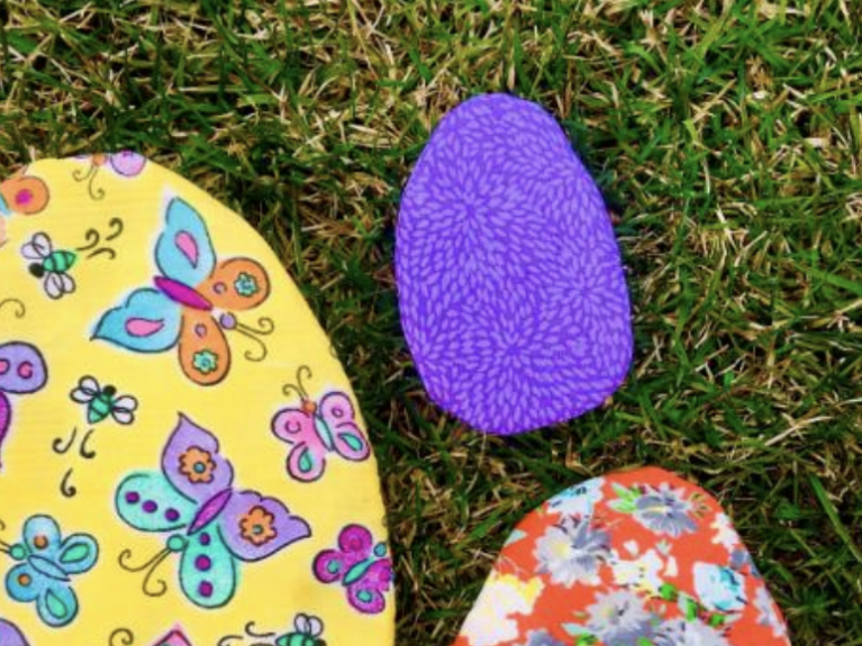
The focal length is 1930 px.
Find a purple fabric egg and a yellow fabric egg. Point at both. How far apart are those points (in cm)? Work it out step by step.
Purple fabric egg: at (509, 272), depth ≈ 60.0 cm
Yellow fabric egg: at (130, 544), depth ≈ 59.0 cm
Difference in the image plane ≈ 14.4 cm
Depth difference = 60.0 - 59.0 = 1.0 cm
Distance = sqrt(difference in the image plane^2 + depth difference^2) = sqrt(14.4^2 + 1.0^2) = 14.4 cm
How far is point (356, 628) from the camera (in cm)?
59.7
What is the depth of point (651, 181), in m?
0.637
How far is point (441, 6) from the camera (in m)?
0.638
